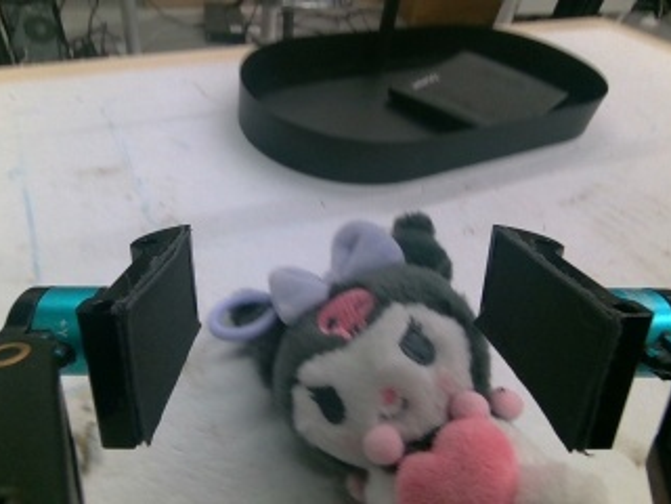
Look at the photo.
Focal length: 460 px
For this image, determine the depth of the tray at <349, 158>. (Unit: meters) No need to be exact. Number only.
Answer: 0.26
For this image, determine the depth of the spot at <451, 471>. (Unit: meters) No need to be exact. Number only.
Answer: 0.12
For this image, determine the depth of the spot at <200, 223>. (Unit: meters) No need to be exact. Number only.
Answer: 0.23
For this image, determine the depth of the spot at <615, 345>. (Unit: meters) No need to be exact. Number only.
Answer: 0.07
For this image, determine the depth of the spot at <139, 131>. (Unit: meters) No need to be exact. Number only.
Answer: 0.28
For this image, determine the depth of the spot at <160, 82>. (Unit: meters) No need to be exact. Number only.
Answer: 0.33
